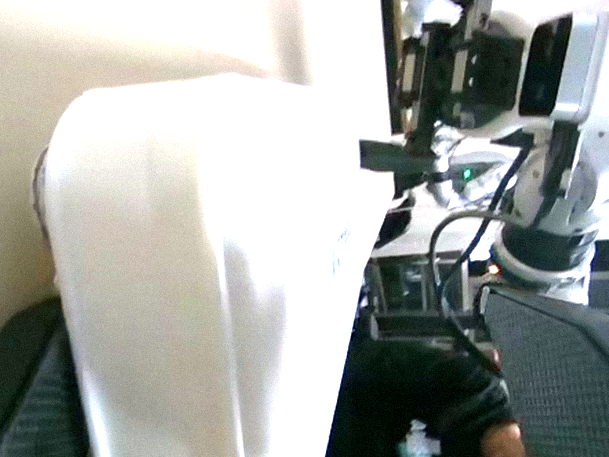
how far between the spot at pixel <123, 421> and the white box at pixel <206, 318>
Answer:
2 centimetres
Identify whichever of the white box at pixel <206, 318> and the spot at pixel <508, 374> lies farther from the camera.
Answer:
the spot at pixel <508, 374>
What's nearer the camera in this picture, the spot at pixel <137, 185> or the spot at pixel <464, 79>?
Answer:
the spot at pixel <137, 185>
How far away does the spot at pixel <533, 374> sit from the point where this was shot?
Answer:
8 centimetres
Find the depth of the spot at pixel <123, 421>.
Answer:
7 centimetres
